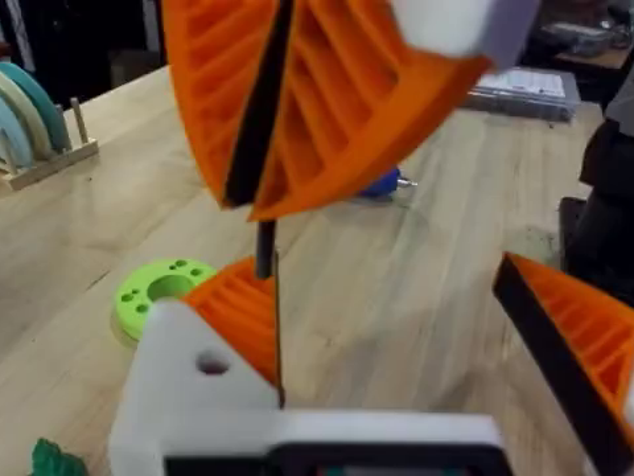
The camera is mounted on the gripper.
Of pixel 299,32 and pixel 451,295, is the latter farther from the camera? yes
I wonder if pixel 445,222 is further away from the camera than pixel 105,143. no
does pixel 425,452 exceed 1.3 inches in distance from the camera yes
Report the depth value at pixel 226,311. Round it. 7 inches
